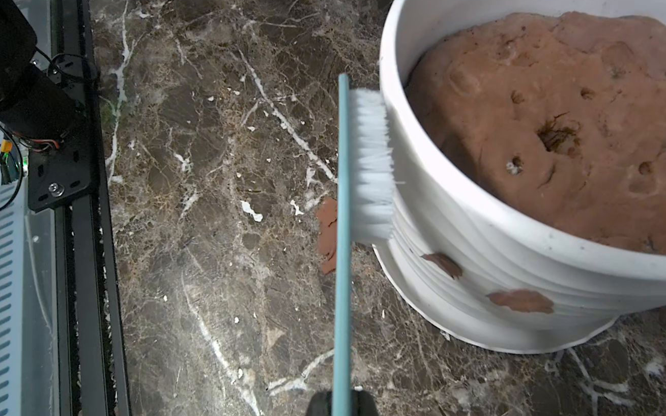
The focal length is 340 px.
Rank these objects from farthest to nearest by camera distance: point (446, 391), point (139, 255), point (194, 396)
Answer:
point (139, 255)
point (194, 396)
point (446, 391)

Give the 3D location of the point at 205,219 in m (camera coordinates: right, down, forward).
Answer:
(-0.125, 0.011, 0.338)

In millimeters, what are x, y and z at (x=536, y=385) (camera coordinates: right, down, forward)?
(149, 121, 248)

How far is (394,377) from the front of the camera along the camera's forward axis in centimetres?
26.2

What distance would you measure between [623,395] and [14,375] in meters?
0.487

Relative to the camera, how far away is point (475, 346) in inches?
10.25

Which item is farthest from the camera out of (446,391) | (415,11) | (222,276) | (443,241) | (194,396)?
(222,276)

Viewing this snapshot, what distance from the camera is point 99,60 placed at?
0.452m

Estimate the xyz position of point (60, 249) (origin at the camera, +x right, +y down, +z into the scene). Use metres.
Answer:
(-0.274, 0.039, 0.347)

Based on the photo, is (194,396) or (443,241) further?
(194,396)

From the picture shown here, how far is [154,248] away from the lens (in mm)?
334

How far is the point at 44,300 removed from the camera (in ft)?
1.060

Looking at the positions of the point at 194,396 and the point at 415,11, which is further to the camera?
the point at 194,396

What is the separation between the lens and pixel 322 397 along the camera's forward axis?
88 mm

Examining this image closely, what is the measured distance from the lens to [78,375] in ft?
0.989

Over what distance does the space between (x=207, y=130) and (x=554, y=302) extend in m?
0.354

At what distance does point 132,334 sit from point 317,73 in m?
0.306

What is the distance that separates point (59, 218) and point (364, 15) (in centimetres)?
40.3

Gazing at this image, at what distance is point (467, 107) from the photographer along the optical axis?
0.187 m

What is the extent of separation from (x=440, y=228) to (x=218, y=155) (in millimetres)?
285

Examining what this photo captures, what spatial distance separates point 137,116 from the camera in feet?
1.328

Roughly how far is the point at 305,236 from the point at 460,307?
0.155 m

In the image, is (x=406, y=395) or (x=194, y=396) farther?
(x=194, y=396)
